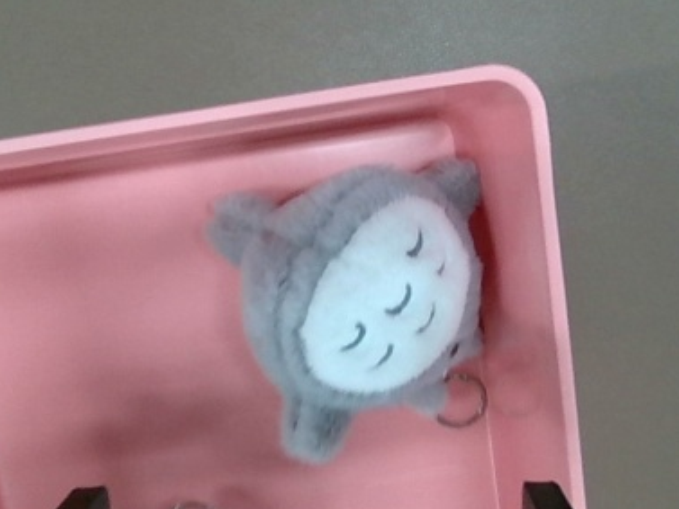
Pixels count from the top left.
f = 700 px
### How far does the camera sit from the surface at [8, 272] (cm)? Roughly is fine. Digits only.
30

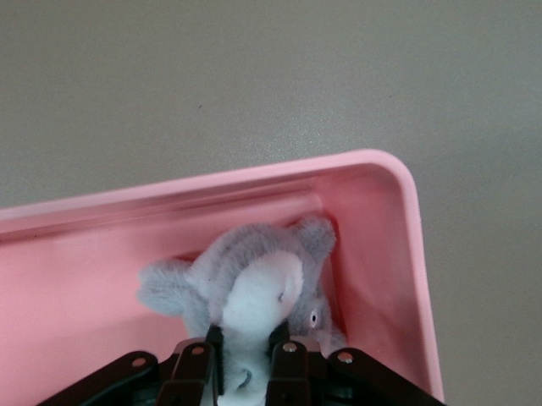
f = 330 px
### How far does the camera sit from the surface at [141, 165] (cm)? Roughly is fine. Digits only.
19

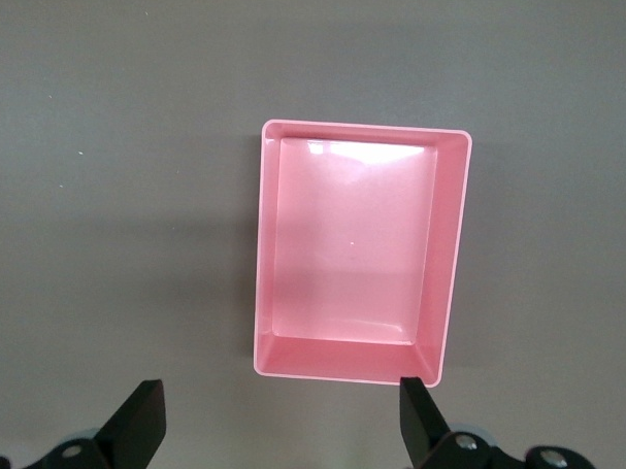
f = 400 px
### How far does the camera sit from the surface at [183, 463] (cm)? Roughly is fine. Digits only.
65

